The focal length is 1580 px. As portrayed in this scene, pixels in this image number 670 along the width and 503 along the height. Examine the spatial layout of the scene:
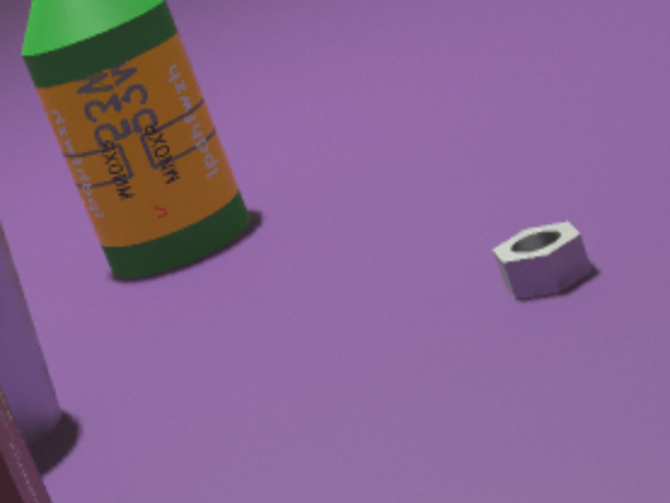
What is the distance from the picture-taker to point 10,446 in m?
0.365

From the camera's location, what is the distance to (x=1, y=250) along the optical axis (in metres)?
0.526

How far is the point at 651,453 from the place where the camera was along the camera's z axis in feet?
1.282

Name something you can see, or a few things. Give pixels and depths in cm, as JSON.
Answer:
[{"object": "bottle", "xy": [126, 107], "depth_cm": 65.3}, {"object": "nut", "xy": [543, 259], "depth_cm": 50.0}]

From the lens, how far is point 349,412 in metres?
0.473

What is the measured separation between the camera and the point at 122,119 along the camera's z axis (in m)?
0.654

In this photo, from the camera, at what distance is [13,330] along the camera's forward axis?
52.8 centimetres

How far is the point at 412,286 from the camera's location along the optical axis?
0.554 metres
